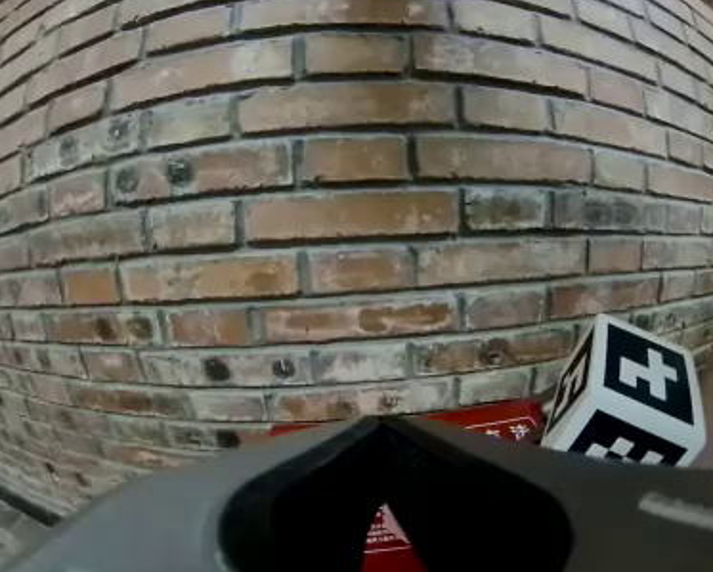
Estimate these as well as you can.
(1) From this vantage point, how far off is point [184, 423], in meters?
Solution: 0.365 meters
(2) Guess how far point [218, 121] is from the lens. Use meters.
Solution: 0.272 meters
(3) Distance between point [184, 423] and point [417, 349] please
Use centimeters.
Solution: 34.9 centimeters
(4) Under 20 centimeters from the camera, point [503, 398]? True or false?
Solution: False
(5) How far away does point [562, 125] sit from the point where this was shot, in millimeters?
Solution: 274 millimeters
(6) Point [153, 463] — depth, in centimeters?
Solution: 39.0 centimeters
